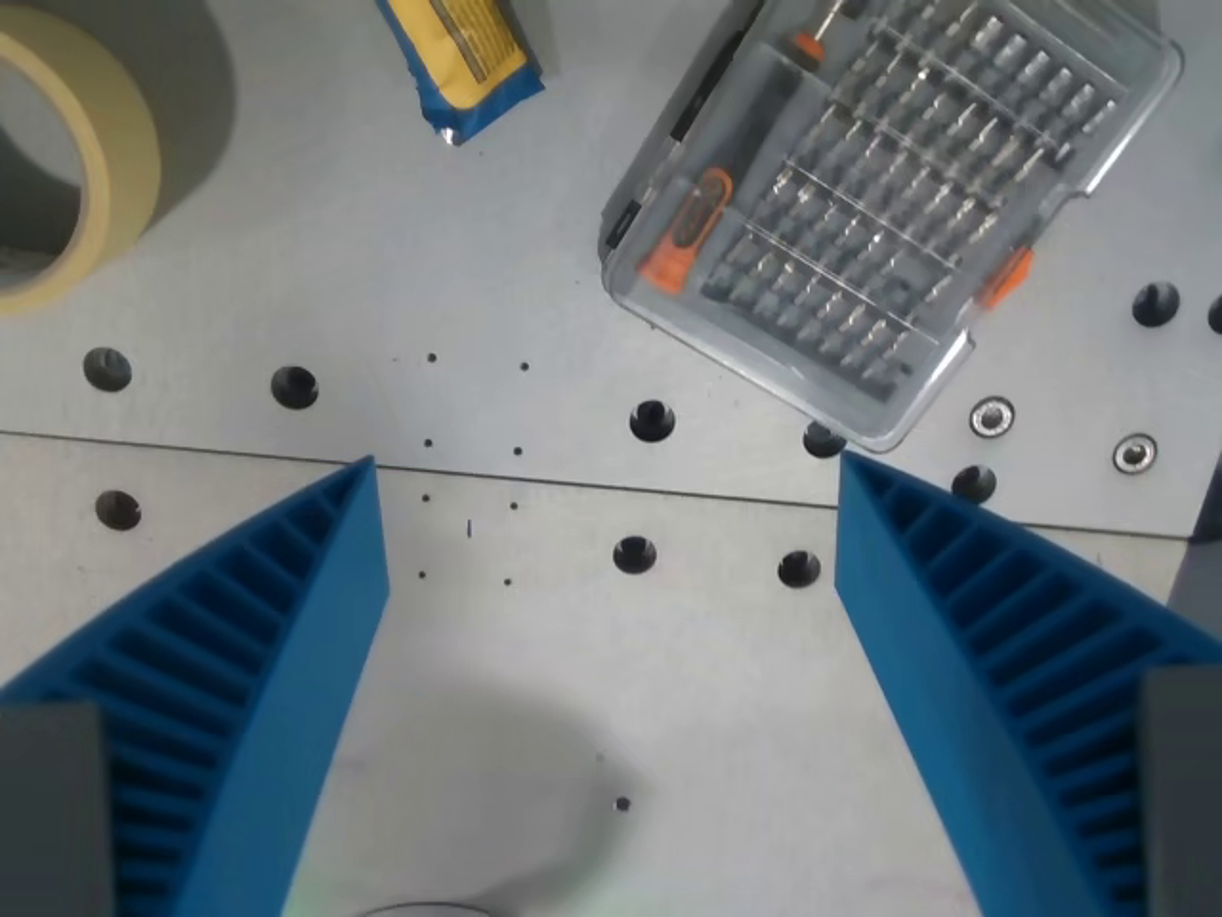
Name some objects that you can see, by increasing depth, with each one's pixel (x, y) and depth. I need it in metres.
1. yellow blue snack packet: [468, 67]; 0.376 m
2. yellow masking tape roll: [111, 127]; 0.376 m
3. screwdriver bit set case: [860, 184]; 0.403 m

